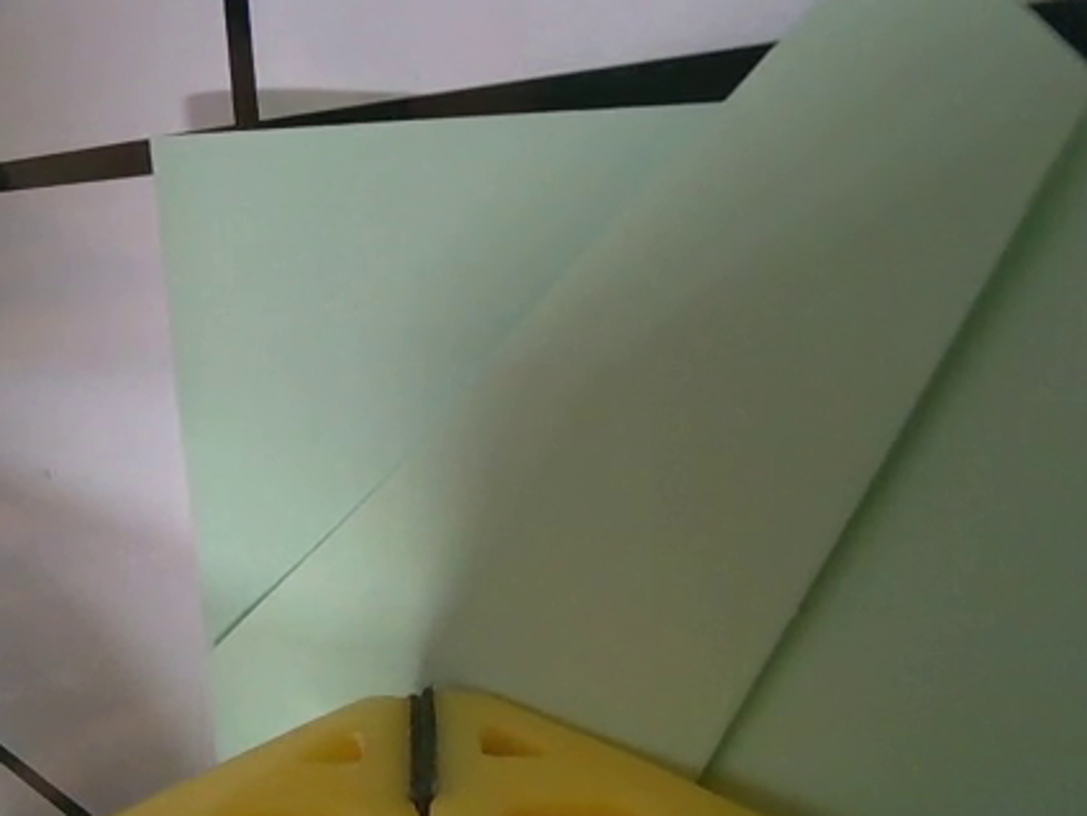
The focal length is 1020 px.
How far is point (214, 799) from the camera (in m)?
0.071
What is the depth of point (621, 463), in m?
0.075
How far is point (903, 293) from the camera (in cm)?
5.9
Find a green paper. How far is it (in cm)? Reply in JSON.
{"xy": [601, 545], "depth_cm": 7.8}
